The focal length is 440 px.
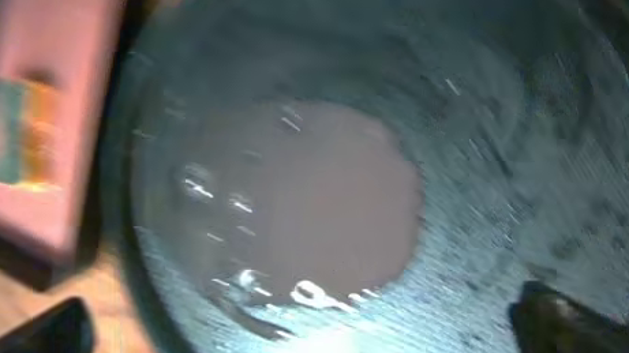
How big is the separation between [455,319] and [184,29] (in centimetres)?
27.0

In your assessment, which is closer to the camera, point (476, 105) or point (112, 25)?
point (476, 105)

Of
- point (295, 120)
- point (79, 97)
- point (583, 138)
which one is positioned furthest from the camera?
point (79, 97)

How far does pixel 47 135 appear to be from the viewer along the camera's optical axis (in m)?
0.39

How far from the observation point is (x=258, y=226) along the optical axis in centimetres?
31.2

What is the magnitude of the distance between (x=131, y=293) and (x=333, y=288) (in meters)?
0.17

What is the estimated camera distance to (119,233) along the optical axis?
346 mm

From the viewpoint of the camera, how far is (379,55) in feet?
0.91

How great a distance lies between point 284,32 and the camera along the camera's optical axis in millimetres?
300

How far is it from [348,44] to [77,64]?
0.25m

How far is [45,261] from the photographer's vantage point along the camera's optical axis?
39.0 centimetres

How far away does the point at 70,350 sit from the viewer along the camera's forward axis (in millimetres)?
86

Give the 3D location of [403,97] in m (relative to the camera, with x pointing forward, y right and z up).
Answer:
(0.274, 0.054, 0.049)

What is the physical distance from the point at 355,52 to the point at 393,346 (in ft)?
0.61

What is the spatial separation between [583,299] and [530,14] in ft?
0.51

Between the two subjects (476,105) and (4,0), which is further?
(4,0)

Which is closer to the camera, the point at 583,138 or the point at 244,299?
the point at 583,138

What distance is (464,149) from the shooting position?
26.2cm

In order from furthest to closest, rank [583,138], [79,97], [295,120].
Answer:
[79,97], [295,120], [583,138]

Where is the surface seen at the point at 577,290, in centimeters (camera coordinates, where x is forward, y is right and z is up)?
(24.3, 13.9, -6.1)

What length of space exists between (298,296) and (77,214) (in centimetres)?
18.5

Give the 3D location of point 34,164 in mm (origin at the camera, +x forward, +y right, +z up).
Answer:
(387, -254, 11)

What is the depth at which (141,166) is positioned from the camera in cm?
34.3
